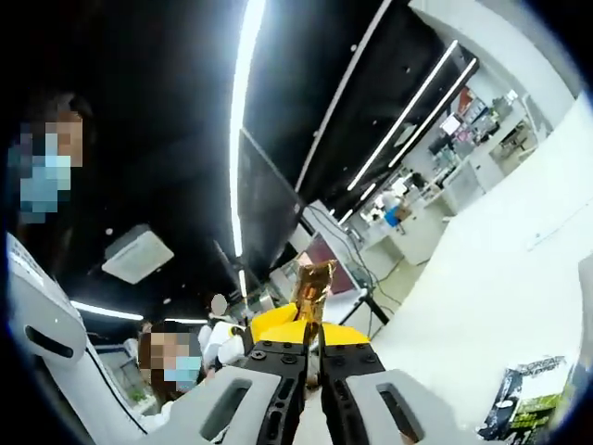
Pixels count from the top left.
**Question:** dist pixel (162, 263) to pixel (448, 286)? Answer in m. A rough figure will do.
**Answer:** 3.2 m

**Question:** dist pixel (403, 248) to pixel (409, 97)? Answer in m. A rough figure will do.
**Answer:** 3.7 m

**Question:** dist pixel (460, 293) to pixel (172, 164)? Answer in m. A rough figure will do.
**Answer:** 2.7 m

**Question:** Find the depth of pixel (403, 248). Answer in m. A rough figure will do.
**Answer:** 2.8 m

**Question:** I'd like the distance from the camera to pixel (448, 286). Answer in m. A rough figure will do.
**Answer:** 0.4 m

**Question:** Which one is farther, camera-wise: pixel (460, 293) or pixel (162, 263)?
**Answer:** pixel (162, 263)

**Question:** Quick one: pixel (398, 360) or pixel (172, 164), which is farther out from the camera?
**Answer:** pixel (172, 164)

**Question:** Is pixel (409, 97) out past 1.6 m from the camera? Write 1 for yes and 0 for no.
**Answer:** 1

